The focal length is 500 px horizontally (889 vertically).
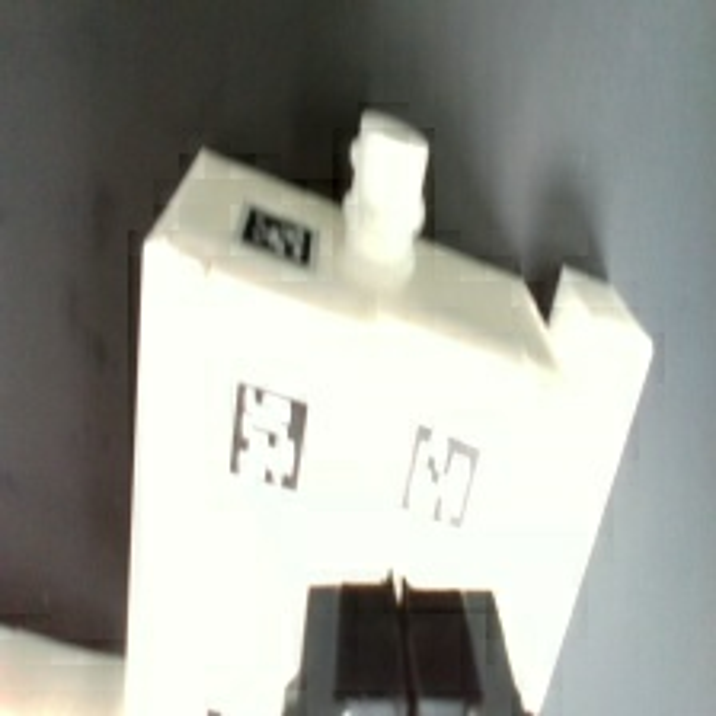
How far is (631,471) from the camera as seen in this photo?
0.712 feet

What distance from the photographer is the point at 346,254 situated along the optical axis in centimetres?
15.1

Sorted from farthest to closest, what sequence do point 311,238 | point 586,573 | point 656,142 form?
point 586,573 > point 656,142 > point 311,238

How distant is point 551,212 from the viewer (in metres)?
0.187

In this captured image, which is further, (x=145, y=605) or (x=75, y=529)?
(x=75, y=529)

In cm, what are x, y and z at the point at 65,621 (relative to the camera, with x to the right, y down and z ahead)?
(-13.2, 6.7, 22.5)

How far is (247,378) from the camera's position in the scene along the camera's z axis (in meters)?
0.135

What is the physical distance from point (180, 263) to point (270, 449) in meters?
0.037

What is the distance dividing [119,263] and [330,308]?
0.319ft

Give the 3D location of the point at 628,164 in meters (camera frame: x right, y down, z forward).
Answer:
(0.096, -0.038, 0.184)

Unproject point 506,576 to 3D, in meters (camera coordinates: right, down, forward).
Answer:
(0.047, 0.041, 0.165)

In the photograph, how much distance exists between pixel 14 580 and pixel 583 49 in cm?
25.7

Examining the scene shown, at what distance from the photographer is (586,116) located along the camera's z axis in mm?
179

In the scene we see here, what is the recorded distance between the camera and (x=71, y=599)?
0.729 feet

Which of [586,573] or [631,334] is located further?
[586,573]

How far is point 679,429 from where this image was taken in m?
0.213

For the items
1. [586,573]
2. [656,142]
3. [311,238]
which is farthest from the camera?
[586,573]

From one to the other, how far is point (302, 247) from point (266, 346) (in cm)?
2.3

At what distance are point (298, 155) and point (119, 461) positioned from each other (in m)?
0.103

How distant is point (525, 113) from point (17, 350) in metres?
0.194

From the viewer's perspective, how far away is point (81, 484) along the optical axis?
0.208 meters

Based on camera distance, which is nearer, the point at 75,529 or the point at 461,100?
the point at 461,100

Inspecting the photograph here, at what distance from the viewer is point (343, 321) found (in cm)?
13.2
